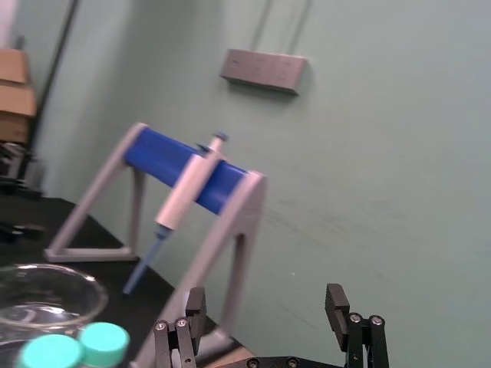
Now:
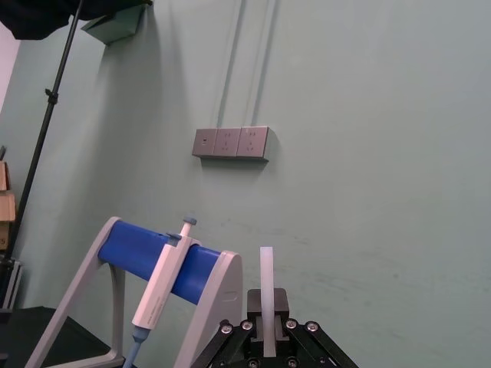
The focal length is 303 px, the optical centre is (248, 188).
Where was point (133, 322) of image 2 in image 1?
[157, 220]
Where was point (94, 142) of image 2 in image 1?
[118, 46]
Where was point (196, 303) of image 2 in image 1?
[216, 213]
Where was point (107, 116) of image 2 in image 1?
[134, 19]
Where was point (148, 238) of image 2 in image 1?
[175, 148]
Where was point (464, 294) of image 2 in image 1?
[460, 255]
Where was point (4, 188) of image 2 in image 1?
[22, 81]
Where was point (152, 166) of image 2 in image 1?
[176, 82]
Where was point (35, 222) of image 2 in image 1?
[54, 121]
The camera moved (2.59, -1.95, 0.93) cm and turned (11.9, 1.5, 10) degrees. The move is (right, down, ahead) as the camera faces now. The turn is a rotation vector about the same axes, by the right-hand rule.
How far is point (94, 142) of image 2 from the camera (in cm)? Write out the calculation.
In image 1: (118, 46)
Lens distortion: small
Corrected for the turn = (118, 46) rotated by (-11.9, -1.5, -10) degrees = (101, 139)
Parallax in x = 101 - 94 = 7 px, too small to triangulate
Depth ≈ 136.4 cm
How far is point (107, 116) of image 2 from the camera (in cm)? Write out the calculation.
In image 1: (134, 19)
Lens distortion: small
Corrected for the turn = (134, 19) rotated by (-11.9, -1.5, -10) degrees = (114, 113)
Parallax in x = 114 - 107 = 7 px, too small to triangulate
Depth ≈ 135.5 cm
